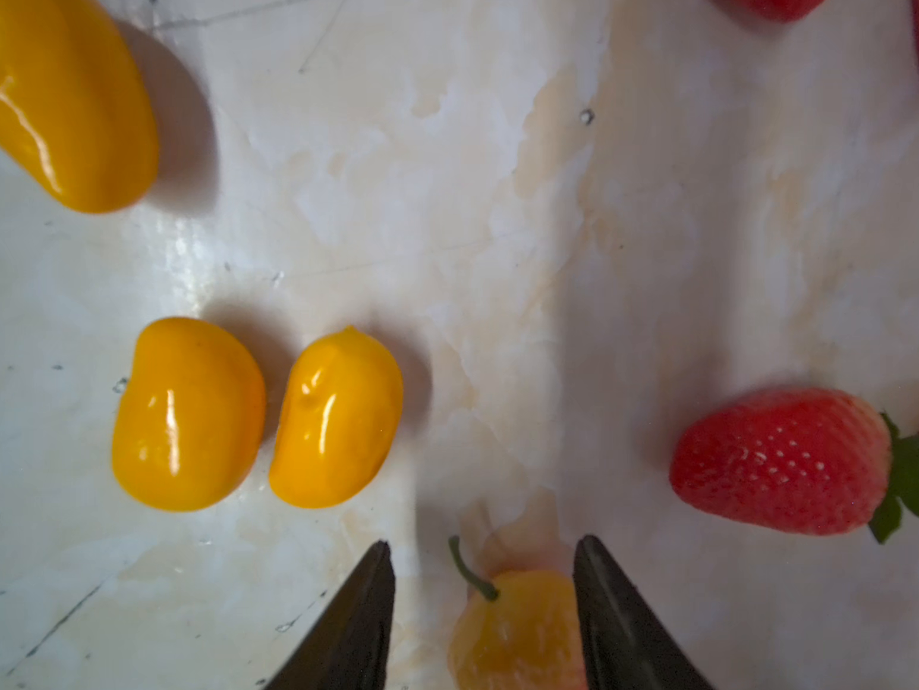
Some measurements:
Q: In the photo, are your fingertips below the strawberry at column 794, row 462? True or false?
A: True.
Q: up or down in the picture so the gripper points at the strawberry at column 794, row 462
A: Up.
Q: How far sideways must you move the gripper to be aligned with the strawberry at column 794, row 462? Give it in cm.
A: Right: 8 cm.
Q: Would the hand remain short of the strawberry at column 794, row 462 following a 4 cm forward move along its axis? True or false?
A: False.
